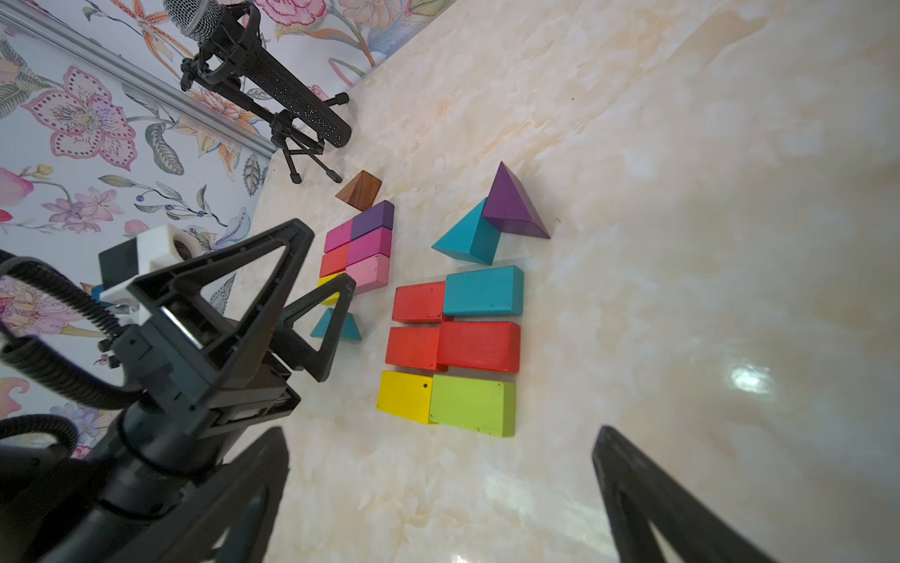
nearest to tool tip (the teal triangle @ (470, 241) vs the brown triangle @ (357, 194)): the teal triangle
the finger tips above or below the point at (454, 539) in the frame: above
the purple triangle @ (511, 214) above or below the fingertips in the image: above
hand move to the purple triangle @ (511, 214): right by 1.8 inches; up by 1.0 inches; forward by 5.6 inches
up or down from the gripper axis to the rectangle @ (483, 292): down
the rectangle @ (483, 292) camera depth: 8.9 inches
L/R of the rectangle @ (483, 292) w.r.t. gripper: right
